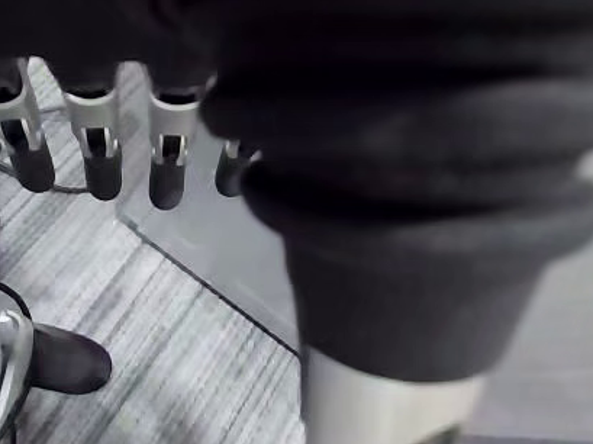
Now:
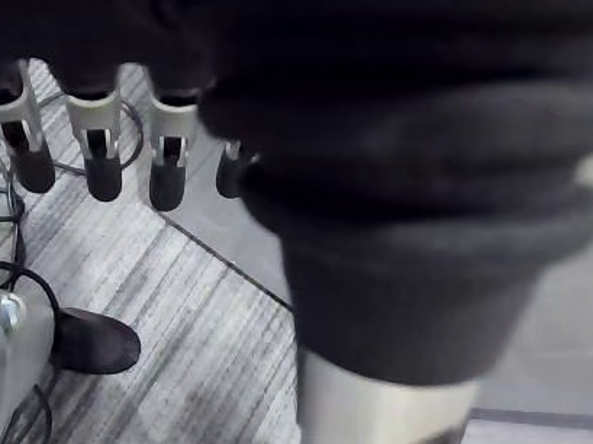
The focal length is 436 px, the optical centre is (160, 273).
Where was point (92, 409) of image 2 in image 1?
[59, 429]
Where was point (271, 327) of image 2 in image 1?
[246, 348]
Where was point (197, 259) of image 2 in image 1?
[173, 277]
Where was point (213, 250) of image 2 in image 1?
[189, 269]
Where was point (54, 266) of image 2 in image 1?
[26, 280]
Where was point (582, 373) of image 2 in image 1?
[547, 396]
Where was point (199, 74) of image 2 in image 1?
on the gripper
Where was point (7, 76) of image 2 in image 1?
on the gripper
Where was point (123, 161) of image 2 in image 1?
hidden
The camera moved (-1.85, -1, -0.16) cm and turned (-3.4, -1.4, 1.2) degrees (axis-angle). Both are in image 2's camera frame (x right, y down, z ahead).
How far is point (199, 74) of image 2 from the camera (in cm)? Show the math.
Match in image 1: it moves with the camera, so can't triangulate
Depth ≈ 7.5 cm
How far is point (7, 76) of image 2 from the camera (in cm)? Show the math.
Match in image 1: it moves with the camera, so can't triangulate
Depth ≈ 10.5 cm
